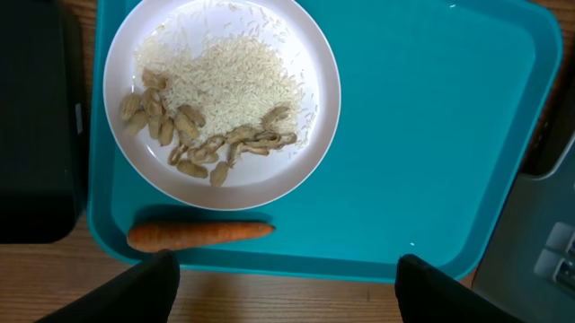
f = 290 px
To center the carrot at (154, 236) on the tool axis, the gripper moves 11.5 centimetres left and 9.6 centimetres down.
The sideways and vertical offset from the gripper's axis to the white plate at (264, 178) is 2.2 centimetres left and 6.1 centimetres down.
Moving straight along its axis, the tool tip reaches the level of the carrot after 12.6 centimetres.
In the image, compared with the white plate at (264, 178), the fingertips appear lower.
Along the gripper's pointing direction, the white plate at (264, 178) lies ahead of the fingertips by 16.8 centimetres.
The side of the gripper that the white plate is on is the left.
